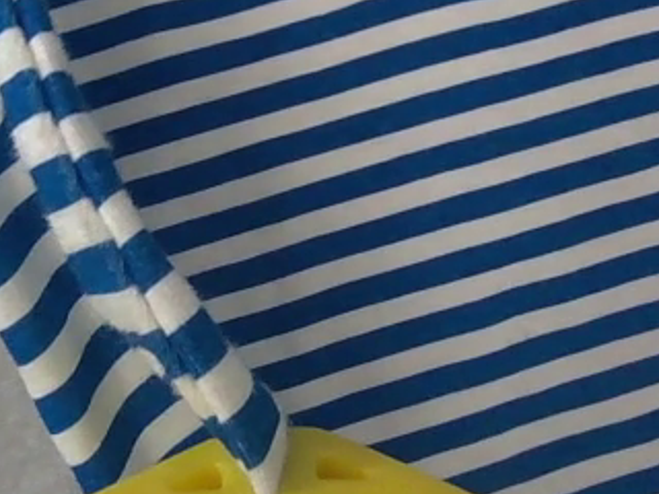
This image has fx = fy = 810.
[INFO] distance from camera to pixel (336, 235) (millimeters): 136
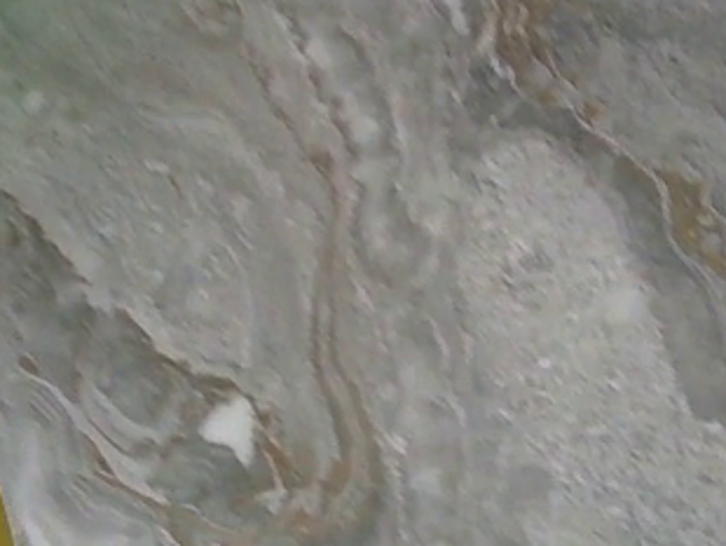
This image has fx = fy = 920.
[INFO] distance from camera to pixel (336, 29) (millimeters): 324
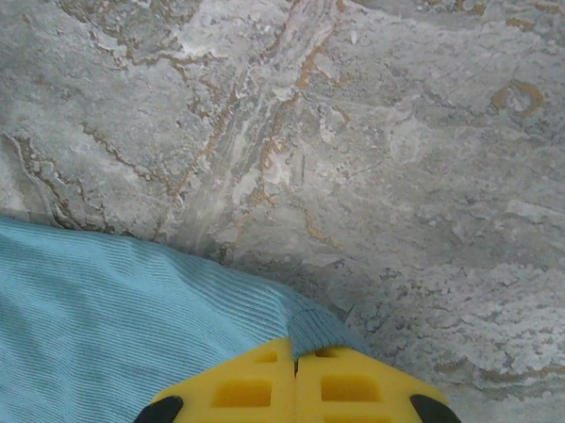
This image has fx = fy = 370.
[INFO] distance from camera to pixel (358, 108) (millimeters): 138
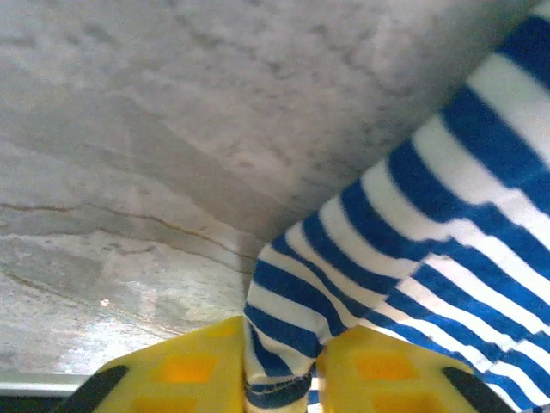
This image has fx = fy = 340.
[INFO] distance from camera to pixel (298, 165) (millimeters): 56
